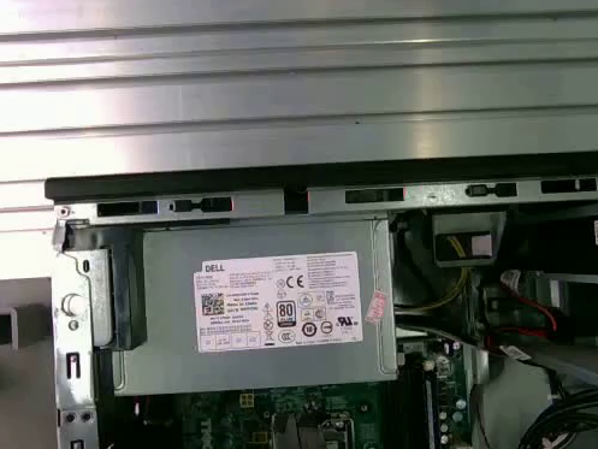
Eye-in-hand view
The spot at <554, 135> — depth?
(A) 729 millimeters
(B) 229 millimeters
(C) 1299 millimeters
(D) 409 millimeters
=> (D) 409 millimeters
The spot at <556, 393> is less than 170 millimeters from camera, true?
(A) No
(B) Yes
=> (A) No
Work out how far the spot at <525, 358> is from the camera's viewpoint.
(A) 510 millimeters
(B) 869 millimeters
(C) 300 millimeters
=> (C) 300 millimeters
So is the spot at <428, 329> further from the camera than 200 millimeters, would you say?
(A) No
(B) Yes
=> (B) Yes
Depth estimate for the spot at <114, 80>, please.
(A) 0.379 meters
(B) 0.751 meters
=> (A) 0.379 meters
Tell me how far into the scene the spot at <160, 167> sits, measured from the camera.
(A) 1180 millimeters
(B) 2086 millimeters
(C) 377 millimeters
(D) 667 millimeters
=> (C) 377 millimeters
